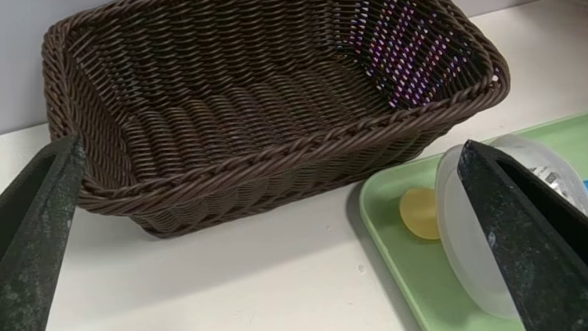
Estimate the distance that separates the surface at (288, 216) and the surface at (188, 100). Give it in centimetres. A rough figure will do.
They're about 15 centimetres apart.

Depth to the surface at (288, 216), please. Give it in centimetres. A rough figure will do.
The camera is 39 centimetres from the surface at (288, 216).

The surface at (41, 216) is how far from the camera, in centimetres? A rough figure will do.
9 centimetres, roughly.

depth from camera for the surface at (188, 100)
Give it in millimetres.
I'd estimate 455 millimetres.

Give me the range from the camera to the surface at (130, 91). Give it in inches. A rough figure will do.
Depth: 17 inches.

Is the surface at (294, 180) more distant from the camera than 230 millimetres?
yep

